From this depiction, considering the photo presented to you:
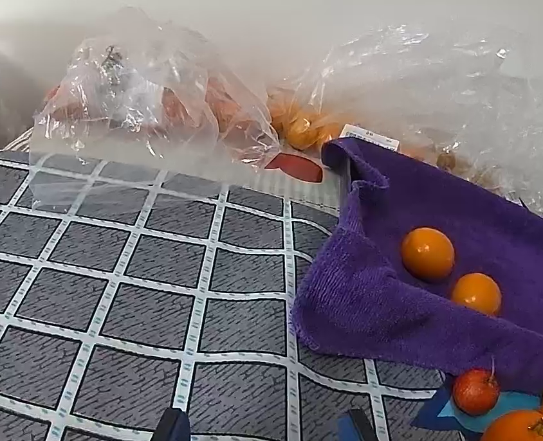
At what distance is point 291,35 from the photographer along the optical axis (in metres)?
0.429

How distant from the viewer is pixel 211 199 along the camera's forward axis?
24.8 cm

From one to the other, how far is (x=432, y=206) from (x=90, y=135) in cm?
28.0

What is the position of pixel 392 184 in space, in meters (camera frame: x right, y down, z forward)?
(0.102, -0.034, 0.329)

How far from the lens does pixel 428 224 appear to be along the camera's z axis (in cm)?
30.7

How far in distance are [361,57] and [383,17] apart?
7.7 cm

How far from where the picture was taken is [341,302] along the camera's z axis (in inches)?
6.42

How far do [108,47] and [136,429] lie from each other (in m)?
0.310

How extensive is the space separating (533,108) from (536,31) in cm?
11.1

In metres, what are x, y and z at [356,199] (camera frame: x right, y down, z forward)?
(0.049, -0.013, 0.227)

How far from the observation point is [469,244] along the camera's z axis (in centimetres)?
30.0

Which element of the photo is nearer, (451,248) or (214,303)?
(214,303)

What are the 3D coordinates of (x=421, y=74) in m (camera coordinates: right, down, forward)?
(0.163, -0.171, 0.402)

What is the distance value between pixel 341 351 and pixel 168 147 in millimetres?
182

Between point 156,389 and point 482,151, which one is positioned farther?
point 482,151

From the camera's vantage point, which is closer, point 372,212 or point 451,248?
point 451,248

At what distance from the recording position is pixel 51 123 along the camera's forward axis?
245 mm

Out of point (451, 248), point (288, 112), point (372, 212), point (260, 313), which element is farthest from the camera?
point (288, 112)

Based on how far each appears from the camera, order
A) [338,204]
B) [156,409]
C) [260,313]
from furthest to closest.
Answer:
[338,204]
[260,313]
[156,409]

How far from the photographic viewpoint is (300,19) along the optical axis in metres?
0.421

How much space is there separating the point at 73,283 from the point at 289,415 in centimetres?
11.7

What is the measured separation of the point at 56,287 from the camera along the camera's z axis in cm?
16.5

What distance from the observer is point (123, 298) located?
0.557 feet
